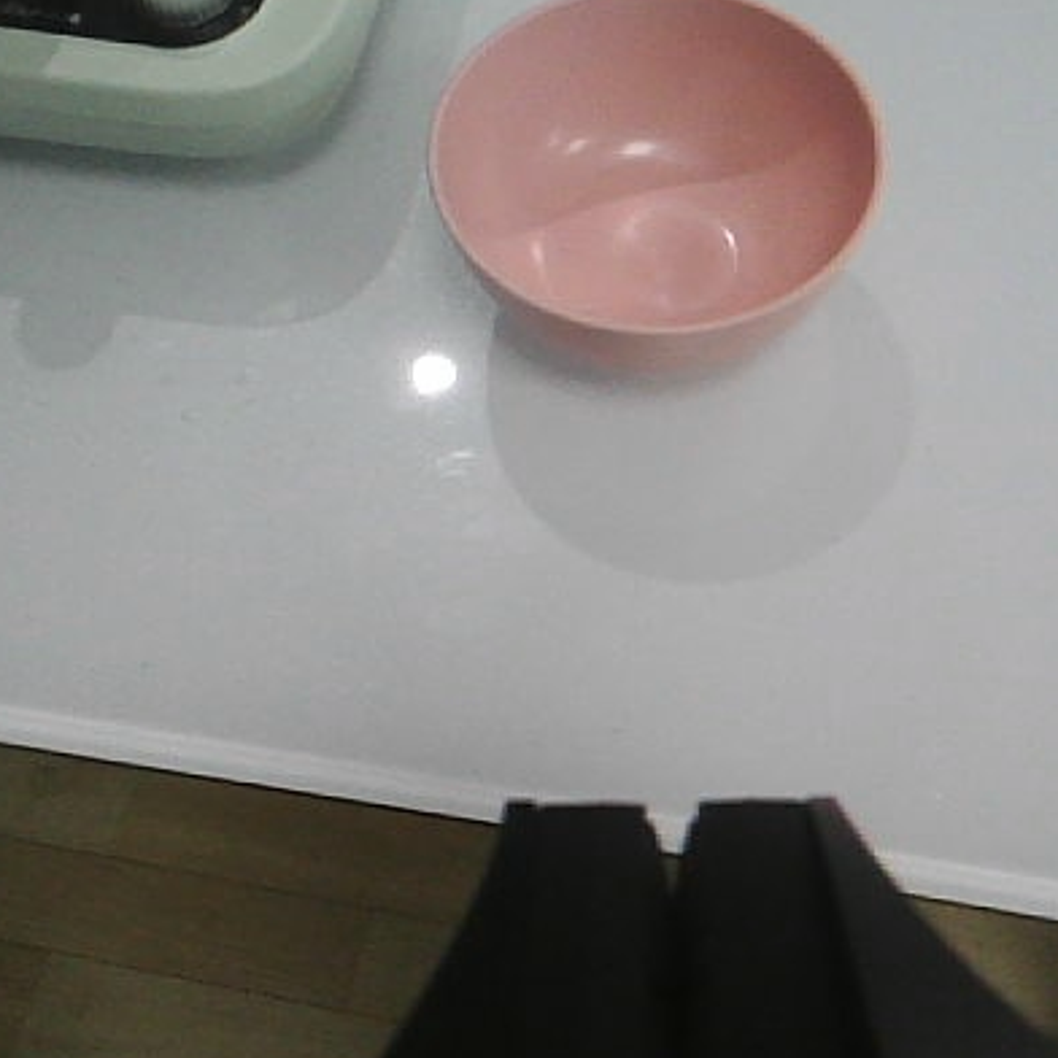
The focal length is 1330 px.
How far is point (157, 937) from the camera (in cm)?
110.9
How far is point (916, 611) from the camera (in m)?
0.395
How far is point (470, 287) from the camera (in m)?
0.444
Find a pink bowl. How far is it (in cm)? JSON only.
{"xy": [651, 155], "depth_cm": 44.7}
